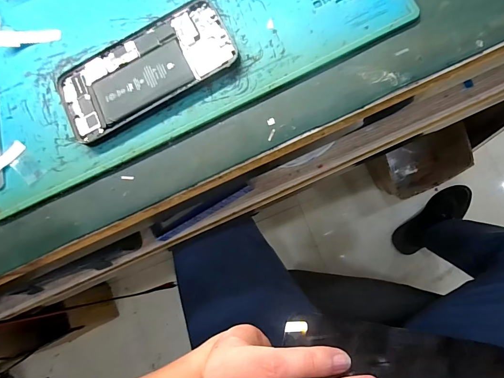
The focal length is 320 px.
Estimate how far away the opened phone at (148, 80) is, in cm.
25.9
